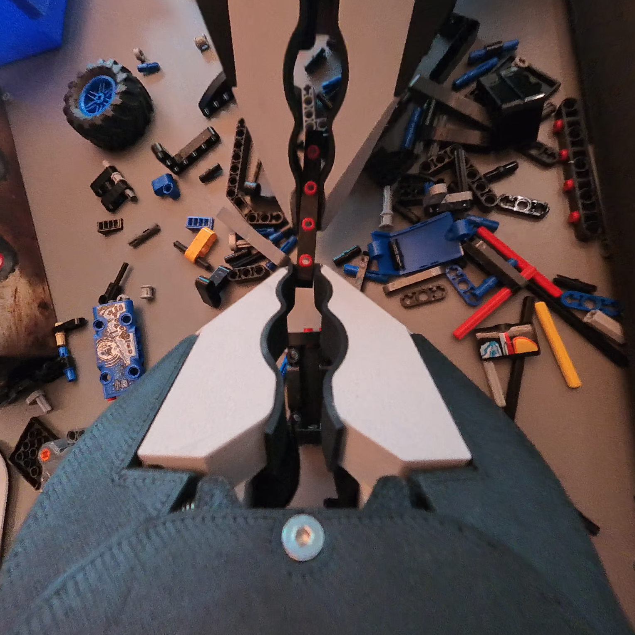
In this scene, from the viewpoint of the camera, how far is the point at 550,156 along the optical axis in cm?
16.9

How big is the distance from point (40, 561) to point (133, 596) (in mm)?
18

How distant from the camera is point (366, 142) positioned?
0.434 feet

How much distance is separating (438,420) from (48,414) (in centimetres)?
25.2

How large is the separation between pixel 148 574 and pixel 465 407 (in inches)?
2.55

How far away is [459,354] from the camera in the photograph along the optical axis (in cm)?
16.8

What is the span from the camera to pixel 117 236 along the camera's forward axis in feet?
0.736

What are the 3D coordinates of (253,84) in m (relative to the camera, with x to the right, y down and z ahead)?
(-0.024, -0.088, 0.121)

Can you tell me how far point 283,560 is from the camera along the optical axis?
48 millimetres

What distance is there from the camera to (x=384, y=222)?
0.176 metres

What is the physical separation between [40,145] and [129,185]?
10.3cm

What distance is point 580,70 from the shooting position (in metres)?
0.168

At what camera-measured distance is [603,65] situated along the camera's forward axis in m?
0.155

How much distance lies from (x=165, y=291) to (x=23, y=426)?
0.440ft

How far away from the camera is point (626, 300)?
146 mm

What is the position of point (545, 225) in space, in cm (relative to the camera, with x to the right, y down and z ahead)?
(11.1, -4.6, 16.6)

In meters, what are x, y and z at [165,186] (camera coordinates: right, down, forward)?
(-0.100, -0.087, 0.211)
